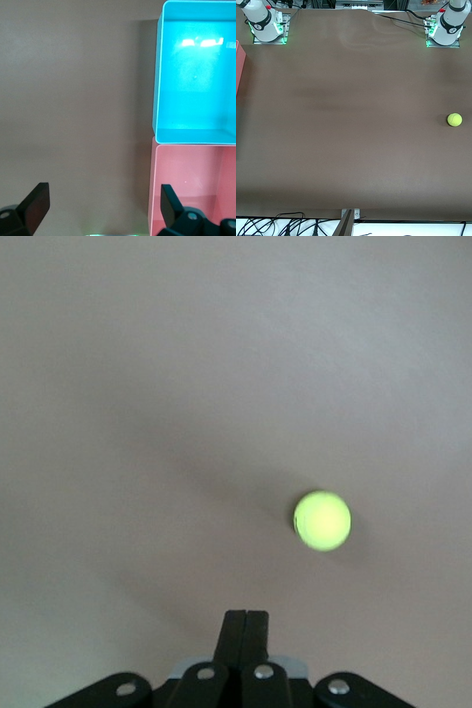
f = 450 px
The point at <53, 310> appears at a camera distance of 47.6 centimeters.
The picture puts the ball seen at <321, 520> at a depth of 47.3 centimeters.
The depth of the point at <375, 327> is 44.4 centimeters.
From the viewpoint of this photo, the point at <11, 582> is 55.5 centimeters away.
